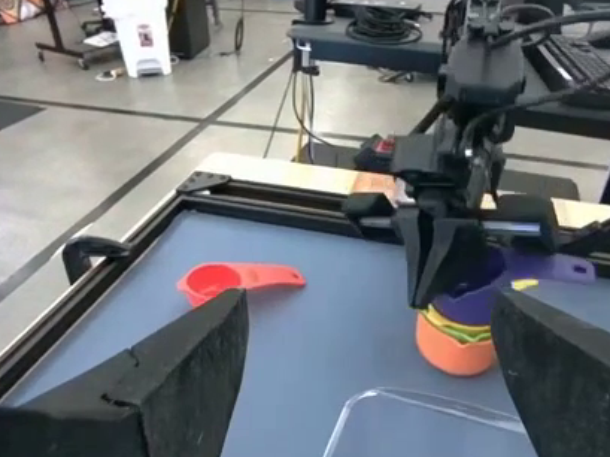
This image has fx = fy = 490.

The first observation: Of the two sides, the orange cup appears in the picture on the right.
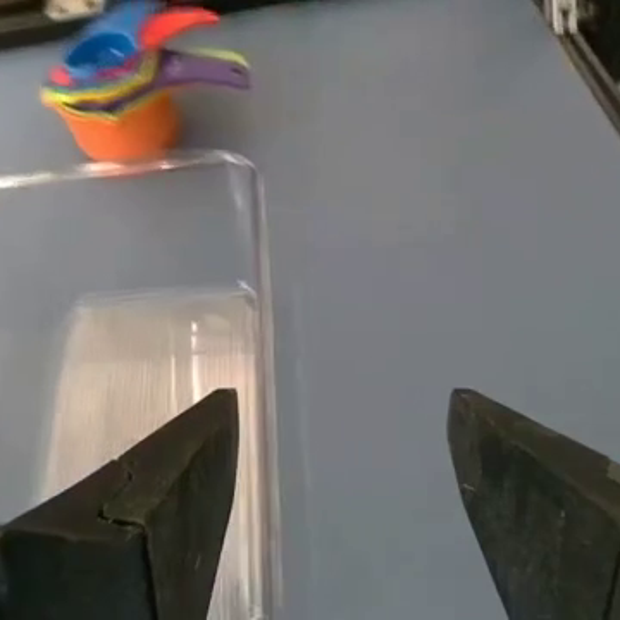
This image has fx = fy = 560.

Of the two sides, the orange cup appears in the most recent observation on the left.
